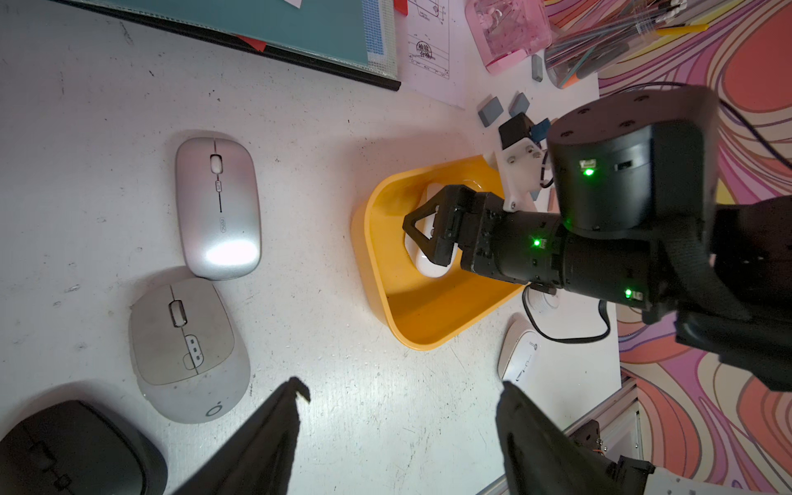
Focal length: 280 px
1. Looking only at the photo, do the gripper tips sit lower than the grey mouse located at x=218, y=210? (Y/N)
Y.
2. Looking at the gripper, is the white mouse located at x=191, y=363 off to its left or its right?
left
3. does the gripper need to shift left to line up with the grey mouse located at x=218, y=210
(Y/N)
Y
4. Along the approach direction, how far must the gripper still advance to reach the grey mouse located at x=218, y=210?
Estimated 14.7 centimeters.
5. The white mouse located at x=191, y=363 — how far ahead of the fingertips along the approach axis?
The white mouse located at x=191, y=363: 7.7 centimeters.
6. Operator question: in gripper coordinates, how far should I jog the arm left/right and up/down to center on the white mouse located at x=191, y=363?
Go 14.7 centimeters left and 7.2 centimeters down.
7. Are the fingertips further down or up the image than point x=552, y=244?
The fingertips are further down in the image.
